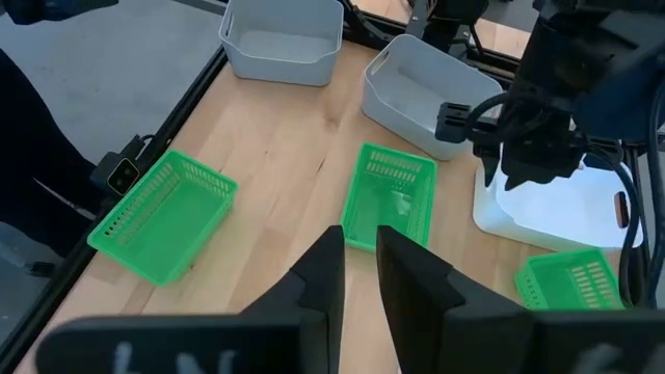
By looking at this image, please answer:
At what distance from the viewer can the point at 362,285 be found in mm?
457

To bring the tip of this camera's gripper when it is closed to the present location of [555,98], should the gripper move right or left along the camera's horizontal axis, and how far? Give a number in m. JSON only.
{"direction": "right", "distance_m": 0.177}

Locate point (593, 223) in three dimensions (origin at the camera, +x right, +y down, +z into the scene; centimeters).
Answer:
(41.4, 5.8, 52.6)

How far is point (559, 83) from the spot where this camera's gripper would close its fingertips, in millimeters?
261

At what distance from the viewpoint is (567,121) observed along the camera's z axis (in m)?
0.30

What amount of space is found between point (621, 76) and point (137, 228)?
53.3 cm

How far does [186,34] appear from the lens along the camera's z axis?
1.80 metres

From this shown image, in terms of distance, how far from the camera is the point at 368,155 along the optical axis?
51.2 cm

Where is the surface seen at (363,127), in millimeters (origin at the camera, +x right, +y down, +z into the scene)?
(55, -103, 581)

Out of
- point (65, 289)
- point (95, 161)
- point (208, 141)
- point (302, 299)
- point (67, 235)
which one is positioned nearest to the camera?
point (302, 299)

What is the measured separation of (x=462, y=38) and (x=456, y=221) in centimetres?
35.3

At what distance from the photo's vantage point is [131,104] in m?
1.56

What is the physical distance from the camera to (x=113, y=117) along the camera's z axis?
1516 millimetres

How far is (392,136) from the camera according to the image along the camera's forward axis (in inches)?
22.74

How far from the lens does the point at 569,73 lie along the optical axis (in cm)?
26.0

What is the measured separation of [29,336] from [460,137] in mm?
553

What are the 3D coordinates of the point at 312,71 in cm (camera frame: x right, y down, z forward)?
(-3.2, -19.8, 57.5)

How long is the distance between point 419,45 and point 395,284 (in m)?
0.57

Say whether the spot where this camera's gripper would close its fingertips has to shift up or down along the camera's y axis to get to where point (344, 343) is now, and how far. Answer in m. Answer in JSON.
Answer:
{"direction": "down", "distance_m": 0.178}

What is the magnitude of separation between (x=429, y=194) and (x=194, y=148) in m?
0.37

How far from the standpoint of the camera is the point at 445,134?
0.39 meters

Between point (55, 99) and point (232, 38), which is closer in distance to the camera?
point (232, 38)

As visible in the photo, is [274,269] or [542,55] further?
[274,269]

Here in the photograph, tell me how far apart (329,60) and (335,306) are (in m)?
0.54

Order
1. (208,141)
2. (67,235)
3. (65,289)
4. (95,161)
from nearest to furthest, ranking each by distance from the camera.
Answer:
(65,289) < (208,141) < (67,235) < (95,161)

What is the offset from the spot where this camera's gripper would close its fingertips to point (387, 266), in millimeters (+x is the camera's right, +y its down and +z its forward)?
(6, 4, -12)

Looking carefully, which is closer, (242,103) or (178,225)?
(178,225)
